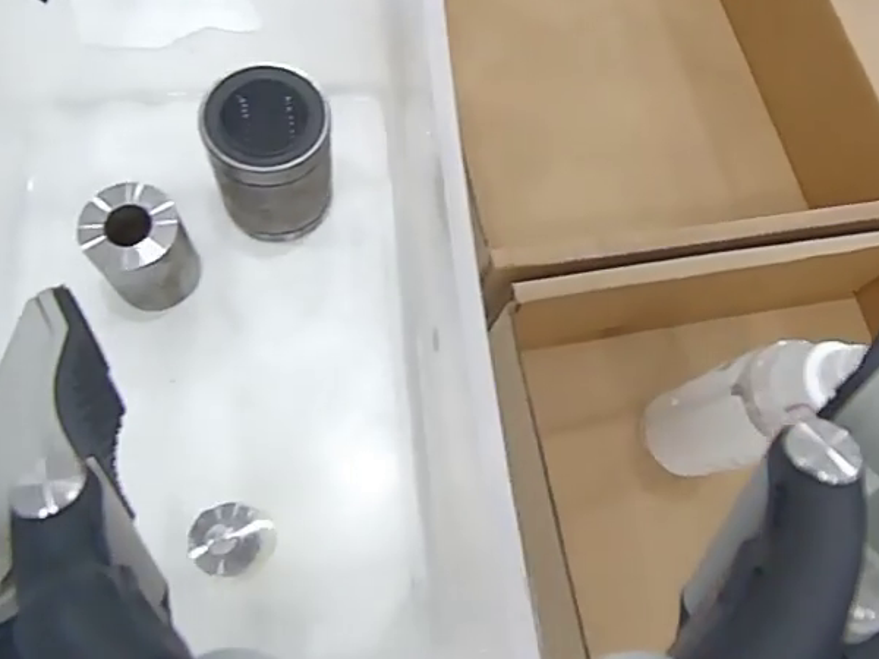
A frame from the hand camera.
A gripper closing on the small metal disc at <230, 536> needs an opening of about 28 mm.
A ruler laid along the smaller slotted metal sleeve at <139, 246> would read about 56 mm.
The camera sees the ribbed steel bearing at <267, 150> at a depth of 274 mm.
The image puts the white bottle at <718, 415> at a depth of 256 mm.
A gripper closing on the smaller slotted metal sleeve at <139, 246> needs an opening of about 37 mm.
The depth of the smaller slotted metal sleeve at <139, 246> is 269 mm.
